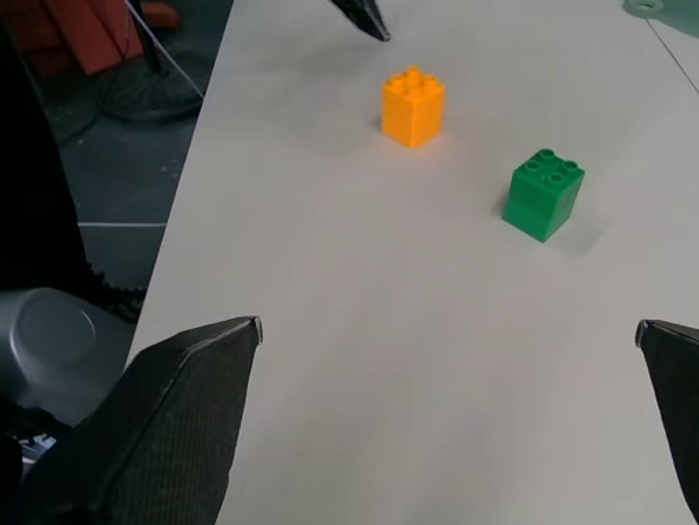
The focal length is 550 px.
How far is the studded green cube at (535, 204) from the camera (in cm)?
31.9
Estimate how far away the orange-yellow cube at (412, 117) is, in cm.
36.4
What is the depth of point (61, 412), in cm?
39.9
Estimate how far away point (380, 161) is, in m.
0.387
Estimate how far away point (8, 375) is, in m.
0.364
